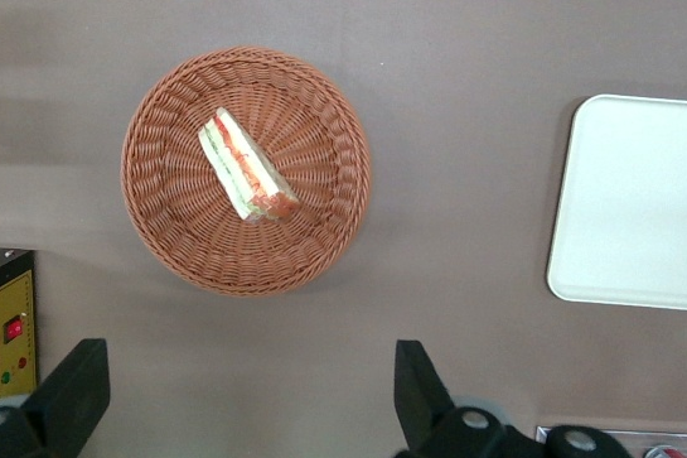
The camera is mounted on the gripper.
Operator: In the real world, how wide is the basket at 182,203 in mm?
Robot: 291
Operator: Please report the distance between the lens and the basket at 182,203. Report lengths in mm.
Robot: 620
